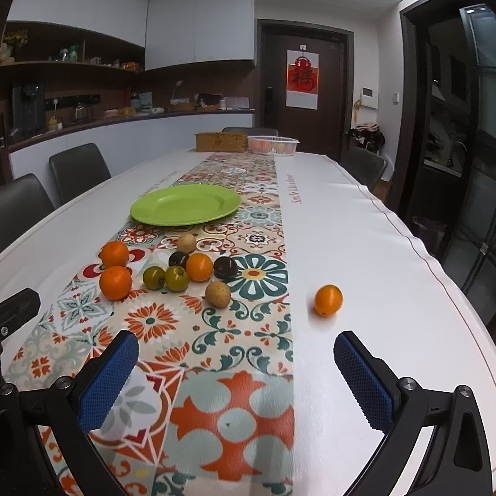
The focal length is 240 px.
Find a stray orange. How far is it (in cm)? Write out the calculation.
Pixel: (328, 297)
Opposite edges: (317, 290), (337, 310)
Size in pixels = √((337 − 317)² + (310 − 290)²) = 28 px
Real size ≈ 2.9 cm
Distance = focal length × real size ÷ size in pixels = 240 × 2.9 ÷ 28 = 24.9 cm
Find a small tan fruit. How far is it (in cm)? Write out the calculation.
Pixel: (216, 294)
Opposite edges: (206, 288), (230, 300)
Size in pixels = √((230 − 206)² + (300 − 288)²) = 27 px
Real size ≈ 2.8 cm
Distance = focal length × real size ÷ size in pixels = 240 × 2.8 ÷ 27 = 24.9 cm
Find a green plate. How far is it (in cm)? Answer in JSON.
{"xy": [182, 204], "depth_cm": 48.2}
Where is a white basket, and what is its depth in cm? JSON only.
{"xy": [266, 145], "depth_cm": 105.3}
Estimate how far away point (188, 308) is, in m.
0.25
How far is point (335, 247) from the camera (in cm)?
35.5
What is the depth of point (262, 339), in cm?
21.7
